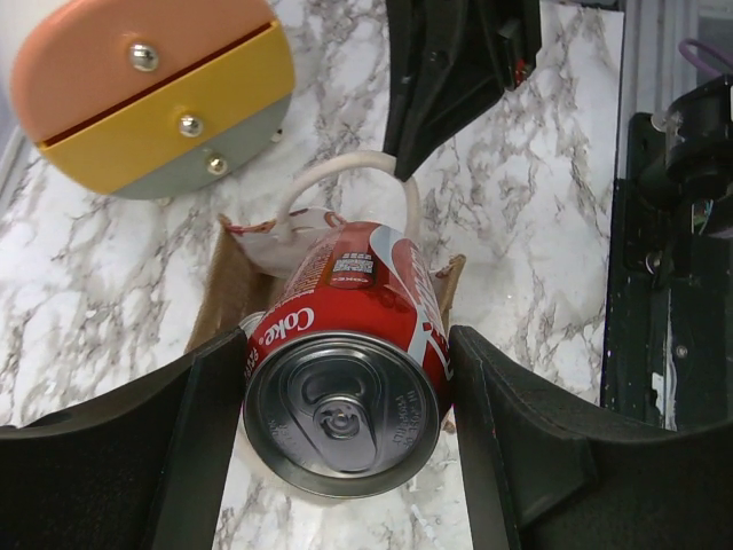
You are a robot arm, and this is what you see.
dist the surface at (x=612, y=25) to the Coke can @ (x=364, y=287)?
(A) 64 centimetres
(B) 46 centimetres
A
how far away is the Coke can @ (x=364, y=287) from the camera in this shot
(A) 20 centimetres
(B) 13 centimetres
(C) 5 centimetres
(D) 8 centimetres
B
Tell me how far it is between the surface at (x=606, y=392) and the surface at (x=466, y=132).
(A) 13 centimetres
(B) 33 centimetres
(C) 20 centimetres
B
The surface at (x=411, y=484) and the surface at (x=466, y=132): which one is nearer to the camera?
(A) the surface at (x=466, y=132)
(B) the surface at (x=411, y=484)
B
